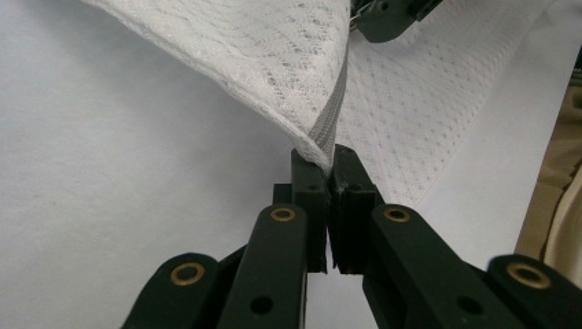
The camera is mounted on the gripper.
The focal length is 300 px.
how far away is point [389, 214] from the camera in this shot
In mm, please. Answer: 71 mm, roughly.
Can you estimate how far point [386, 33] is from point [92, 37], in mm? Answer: approx 115 mm
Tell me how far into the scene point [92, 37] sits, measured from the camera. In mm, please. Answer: 105 mm, roughly.
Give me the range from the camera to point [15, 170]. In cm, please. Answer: 9.0 cm from the camera.
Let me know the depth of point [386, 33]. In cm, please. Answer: That's 12.9 cm.
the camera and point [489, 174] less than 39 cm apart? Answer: yes
